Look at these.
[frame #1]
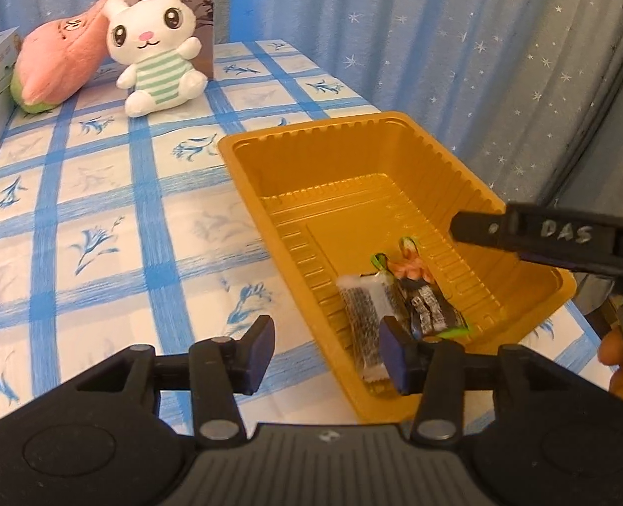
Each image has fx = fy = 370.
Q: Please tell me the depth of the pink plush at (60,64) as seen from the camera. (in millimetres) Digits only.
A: 391
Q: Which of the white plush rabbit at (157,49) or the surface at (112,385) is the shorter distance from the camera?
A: surface at (112,385)
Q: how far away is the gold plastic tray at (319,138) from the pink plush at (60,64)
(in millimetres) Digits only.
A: 401
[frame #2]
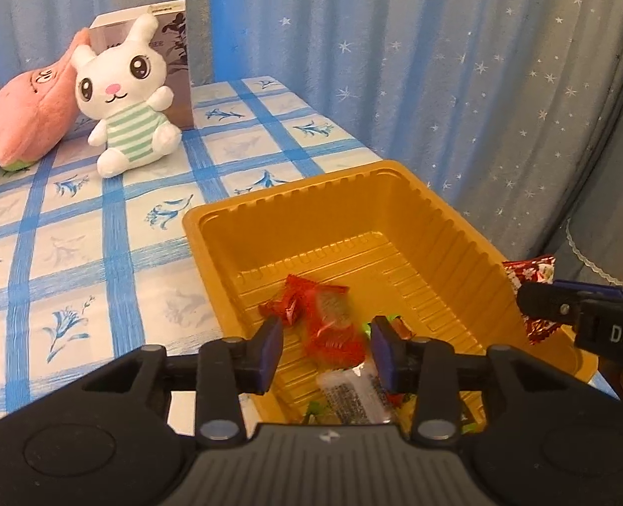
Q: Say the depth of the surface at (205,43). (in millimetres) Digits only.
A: 613
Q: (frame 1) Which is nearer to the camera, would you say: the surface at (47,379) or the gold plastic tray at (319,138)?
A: surface at (47,379)
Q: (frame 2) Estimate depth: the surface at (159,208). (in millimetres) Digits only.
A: 383
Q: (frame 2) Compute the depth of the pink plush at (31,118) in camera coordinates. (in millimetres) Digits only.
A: 377
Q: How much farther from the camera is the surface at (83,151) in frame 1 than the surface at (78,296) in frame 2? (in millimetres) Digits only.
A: 91
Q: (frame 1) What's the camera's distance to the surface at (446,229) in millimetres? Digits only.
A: 355
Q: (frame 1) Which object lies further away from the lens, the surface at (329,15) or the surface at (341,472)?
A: surface at (329,15)
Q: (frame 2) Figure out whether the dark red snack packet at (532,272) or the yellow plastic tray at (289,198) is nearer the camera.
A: dark red snack packet
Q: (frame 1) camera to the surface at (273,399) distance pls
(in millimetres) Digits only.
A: 243
